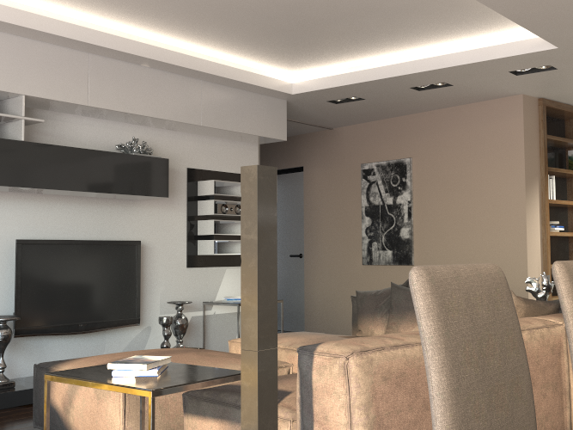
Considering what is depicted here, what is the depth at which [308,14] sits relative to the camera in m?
5.35

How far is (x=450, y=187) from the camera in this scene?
775 cm

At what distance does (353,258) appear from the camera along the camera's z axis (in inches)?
347

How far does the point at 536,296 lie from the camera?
5125 mm

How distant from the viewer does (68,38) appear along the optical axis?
5.34 metres

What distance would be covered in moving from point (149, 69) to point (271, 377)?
4240mm

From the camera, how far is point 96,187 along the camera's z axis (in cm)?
572

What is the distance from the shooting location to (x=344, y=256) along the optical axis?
891 cm

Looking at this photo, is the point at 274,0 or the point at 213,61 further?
the point at 213,61

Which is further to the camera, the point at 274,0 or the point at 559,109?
the point at 559,109

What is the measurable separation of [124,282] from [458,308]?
5077 millimetres

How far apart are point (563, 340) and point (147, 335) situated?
3.99 m

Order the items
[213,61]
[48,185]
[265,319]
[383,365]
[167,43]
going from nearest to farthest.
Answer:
[265,319], [383,365], [48,185], [167,43], [213,61]

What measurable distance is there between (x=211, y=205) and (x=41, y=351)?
1.94 meters

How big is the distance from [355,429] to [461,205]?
212 inches

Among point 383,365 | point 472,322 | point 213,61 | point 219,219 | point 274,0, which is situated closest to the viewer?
point 472,322

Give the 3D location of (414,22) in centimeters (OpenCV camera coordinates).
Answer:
(95, -142, 553)

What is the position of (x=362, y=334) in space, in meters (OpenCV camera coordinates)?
(0.51, 0.81, 5.08)

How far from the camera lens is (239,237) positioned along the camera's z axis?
739 cm

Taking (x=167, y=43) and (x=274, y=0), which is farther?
(x=167, y=43)

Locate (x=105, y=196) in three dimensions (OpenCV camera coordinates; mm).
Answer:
(-1436, -148, 6093)

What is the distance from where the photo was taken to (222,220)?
22.8 ft

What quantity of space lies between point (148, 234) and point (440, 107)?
3299mm
